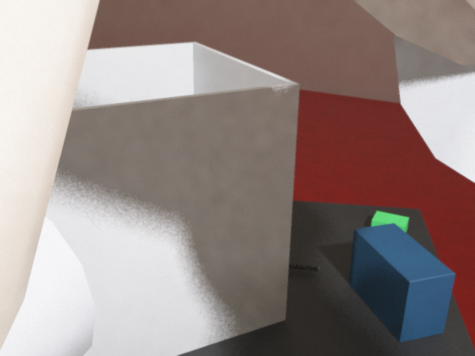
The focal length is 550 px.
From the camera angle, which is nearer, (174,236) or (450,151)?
(450,151)

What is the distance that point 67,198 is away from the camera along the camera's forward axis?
36.6cm

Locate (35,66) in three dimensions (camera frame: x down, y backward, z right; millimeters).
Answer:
(-28, -139, -51)

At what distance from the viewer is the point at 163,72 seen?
57.2cm

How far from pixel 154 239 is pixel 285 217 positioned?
0.115 metres

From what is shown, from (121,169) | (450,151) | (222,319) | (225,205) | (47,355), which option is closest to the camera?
(450,151)

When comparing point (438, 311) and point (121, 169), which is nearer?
point (121, 169)

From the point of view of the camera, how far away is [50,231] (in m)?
0.251

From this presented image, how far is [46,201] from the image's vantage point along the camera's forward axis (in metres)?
0.193

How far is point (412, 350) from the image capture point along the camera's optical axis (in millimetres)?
471

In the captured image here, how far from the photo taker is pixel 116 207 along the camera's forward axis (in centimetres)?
38.5

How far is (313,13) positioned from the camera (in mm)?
3942

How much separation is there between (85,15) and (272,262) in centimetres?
35.2

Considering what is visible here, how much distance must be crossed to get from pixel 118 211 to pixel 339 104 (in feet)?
11.727

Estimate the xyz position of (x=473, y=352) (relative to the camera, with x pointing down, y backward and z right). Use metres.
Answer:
(0.149, -0.470, 0.201)

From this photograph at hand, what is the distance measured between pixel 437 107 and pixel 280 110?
0.224 m

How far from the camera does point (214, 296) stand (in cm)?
45.7
